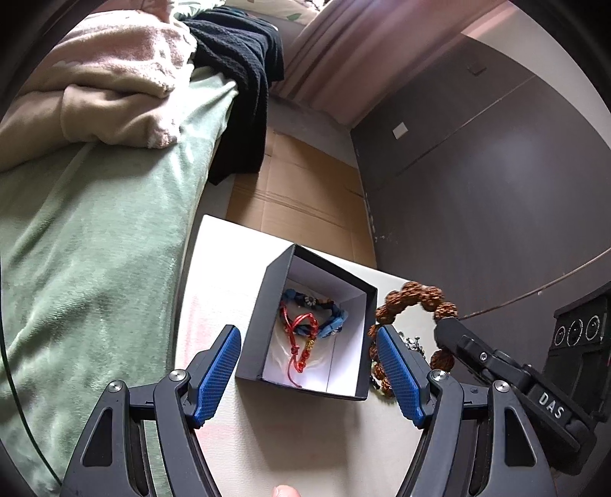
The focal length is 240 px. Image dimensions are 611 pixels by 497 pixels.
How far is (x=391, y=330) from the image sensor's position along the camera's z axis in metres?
0.11

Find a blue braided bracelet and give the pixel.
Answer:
(336, 317)

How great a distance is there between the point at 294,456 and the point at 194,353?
0.14 m

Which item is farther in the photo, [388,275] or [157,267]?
[388,275]

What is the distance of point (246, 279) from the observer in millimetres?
225

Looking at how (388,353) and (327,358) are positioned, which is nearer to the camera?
(388,353)

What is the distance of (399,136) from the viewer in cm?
107.5

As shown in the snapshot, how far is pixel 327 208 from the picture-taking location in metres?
1.04

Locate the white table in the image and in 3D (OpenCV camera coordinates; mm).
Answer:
(306, 440), at (-1, 175, 189)

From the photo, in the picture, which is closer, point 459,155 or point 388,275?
point 388,275

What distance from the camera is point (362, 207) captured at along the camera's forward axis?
46.95 inches

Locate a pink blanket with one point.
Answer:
(102,95)

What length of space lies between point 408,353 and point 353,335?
0.477 ft

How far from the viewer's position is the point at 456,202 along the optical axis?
754 mm

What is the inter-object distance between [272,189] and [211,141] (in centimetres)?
63.6

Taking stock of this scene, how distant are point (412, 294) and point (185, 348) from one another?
0.18 m

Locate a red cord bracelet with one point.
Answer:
(298,336)

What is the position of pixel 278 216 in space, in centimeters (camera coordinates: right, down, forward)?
(-10.9, -18.7, 87.1)

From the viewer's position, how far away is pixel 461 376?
0.59 meters

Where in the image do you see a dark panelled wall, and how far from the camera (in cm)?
[477,171], 67.3 cm

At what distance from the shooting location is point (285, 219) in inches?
34.70

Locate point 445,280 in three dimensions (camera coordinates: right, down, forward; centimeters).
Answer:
(49.9, 5.3, 74.6)

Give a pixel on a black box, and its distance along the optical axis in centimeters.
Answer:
(267, 302), 18.9 centimeters
